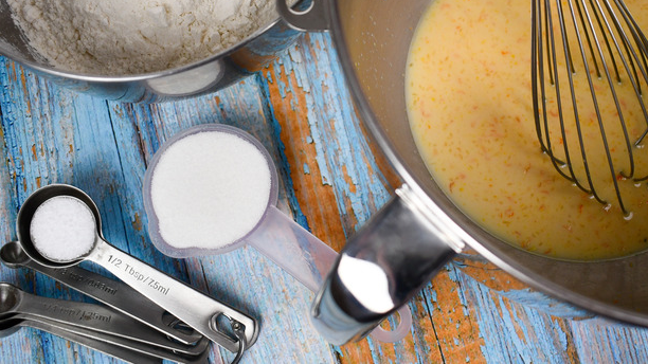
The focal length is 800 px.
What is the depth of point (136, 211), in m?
0.348
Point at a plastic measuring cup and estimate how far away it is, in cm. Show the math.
Location: (257, 219)
Opposite edges: (156, 153), (408, 331)
Apparent size = √((408 - 156)² + (331 - 153)²) = 309 px
Physical size ≈ 12.8 cm
Distance = focal length · physical size / apparent size = 800 · 12.8 / 309 = 33.1 cm
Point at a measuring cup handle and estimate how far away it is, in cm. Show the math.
Location: (308, 261)
Opposite edges: (259, 223), (406, 333)
Apparent size = √((406 - 259)² + (333 - 223)²) = 184 px
Physical size ≈ 7.6 cm
Distance = focal length · physical size / apparent size = 800 · 7.6 / 184 = 33.0 cm
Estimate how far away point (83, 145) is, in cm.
35.2
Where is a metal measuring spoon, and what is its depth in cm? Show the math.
Location: (143, 275)
Opposite edges: (22, 205), (253, 341)
Apparent size = √((253 - 22)² + (341 - 205)²) = 268 px
Physical size ≈ 10.9 cm
Distance = focal length · physical size / apparent size = 800 · 10.9 / 268 = 32.5 cm
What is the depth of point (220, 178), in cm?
33.5
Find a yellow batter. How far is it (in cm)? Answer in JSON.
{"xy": [501, 114], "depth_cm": 33.1}
